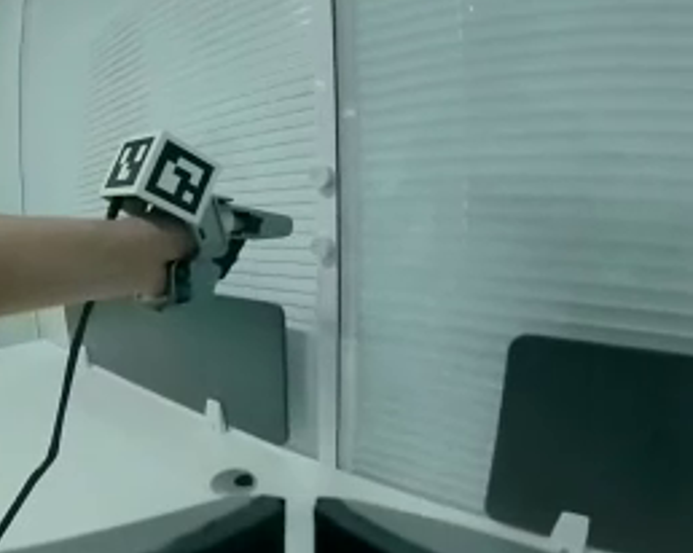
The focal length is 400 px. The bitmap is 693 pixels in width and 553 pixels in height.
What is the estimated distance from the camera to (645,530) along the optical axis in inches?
13.04

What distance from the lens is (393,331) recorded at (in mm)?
506

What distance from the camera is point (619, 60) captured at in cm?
34.2

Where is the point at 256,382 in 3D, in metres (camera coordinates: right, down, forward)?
(-0.135, 0.162, 0.592)

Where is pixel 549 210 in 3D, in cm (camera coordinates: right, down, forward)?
(20.8, -6.8, 40.0)

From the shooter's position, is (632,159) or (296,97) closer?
(632,159)

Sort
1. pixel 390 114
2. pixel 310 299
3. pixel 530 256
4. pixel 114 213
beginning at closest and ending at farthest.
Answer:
1. pixel 114 213
2. pixel 530 256
3. pixel 390 114
4. pixel 310 299

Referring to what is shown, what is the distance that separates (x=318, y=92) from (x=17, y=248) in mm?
396

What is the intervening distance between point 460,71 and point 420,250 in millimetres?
209

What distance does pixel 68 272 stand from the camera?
0.277 m

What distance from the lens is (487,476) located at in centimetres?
44.8

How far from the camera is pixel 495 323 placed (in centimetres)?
44.0

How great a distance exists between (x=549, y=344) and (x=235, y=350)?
1.434 ft

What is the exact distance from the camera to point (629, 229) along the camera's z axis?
1.184ft

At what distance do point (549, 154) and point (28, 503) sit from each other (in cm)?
77.0

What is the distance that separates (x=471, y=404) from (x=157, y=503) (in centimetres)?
42.3

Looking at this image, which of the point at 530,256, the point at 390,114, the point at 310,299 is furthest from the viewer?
the point at 310,299

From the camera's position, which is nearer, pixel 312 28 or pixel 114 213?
pixel 114 213

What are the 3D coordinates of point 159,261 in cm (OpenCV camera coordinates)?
(-15.9, -1.4, 32.4)

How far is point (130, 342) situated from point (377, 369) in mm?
549

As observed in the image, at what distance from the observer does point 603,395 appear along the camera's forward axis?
0.355 m

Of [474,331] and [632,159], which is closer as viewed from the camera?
[632,159]

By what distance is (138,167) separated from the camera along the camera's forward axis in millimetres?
305
